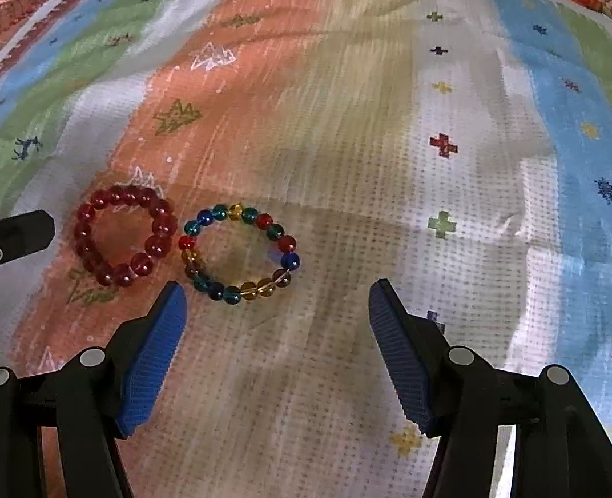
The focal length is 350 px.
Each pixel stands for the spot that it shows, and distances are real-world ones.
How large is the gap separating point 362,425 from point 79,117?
30.2 centimetres

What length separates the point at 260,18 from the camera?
0.280m

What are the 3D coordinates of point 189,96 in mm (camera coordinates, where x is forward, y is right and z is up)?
(240, -89, 115)

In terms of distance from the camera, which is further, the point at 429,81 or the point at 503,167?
the point at 429,81

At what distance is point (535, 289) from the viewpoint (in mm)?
164

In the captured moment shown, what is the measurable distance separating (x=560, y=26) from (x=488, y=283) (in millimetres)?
374

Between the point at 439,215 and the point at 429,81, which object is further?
the point at 429,81

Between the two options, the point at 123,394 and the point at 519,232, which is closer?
the point at 123,394

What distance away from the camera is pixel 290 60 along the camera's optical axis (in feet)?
0.821

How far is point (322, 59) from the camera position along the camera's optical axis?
0.250 m

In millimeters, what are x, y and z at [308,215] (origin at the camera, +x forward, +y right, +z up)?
(192, 1, 18)

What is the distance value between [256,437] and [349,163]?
0.158 meters

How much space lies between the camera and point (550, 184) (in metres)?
0.187

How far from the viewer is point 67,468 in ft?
0.140

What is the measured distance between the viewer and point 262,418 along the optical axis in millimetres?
151

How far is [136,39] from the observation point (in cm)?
28.6

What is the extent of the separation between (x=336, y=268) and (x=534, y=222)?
123 mm

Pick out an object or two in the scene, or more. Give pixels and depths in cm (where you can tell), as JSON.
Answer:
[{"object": "red bracelet", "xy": [125, 195]}, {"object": "many-coloured bracelet", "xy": [236, 211]}, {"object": "striped cloth", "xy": [456, 87], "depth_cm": 22.6}]
